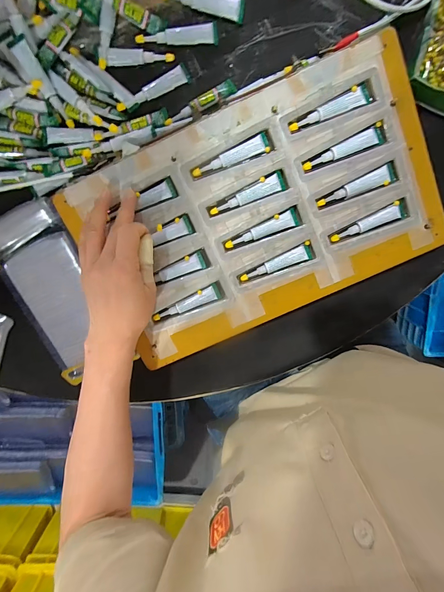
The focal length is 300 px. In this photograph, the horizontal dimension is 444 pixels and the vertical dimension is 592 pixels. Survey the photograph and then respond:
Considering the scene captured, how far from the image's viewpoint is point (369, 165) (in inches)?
12.55

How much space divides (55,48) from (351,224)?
1.204 feet

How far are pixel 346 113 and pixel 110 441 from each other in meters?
0.415

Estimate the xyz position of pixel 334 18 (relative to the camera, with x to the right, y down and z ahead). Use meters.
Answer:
(0.121, -0.298, 0.321)

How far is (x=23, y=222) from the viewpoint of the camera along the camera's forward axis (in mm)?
349

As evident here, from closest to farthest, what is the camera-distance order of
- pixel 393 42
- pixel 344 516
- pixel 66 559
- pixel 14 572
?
pixel 344 516 < pixel 66 559 < pixel 393 42 < pixel 14 572

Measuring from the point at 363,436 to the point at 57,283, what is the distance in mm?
368

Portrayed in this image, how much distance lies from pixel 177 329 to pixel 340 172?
0.833 feet

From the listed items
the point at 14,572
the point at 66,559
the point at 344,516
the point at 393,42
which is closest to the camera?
the point at 344,516

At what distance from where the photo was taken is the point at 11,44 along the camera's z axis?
30.1cm

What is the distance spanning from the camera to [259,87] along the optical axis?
0.306 meters

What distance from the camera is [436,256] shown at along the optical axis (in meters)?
0.381

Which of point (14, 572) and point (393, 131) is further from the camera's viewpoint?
point (14, 572)

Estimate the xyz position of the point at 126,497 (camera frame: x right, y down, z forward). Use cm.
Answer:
(-10.2, 21.4, 31.8)

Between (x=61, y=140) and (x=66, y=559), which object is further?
(x=61, y=140)

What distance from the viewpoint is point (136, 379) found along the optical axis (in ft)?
1.310

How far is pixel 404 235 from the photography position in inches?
13.19

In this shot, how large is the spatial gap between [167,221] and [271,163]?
12.7cm

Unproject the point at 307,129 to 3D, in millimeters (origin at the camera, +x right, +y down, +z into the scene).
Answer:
(89, -174, 312)

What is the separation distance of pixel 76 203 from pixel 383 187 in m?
0.336

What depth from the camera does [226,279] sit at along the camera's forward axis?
0.345 m

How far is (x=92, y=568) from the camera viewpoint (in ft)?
0.796

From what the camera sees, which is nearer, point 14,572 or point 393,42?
point 393,42
